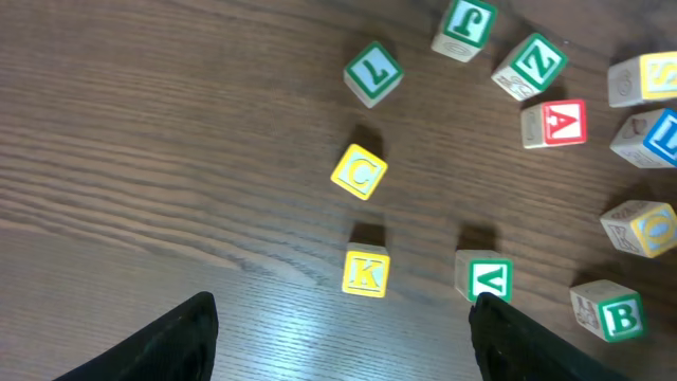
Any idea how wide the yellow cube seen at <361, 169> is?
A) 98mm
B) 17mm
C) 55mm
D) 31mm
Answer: D
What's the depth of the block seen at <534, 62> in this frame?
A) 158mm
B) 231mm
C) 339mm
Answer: B
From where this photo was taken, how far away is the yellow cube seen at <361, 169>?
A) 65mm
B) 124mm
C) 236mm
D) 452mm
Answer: C
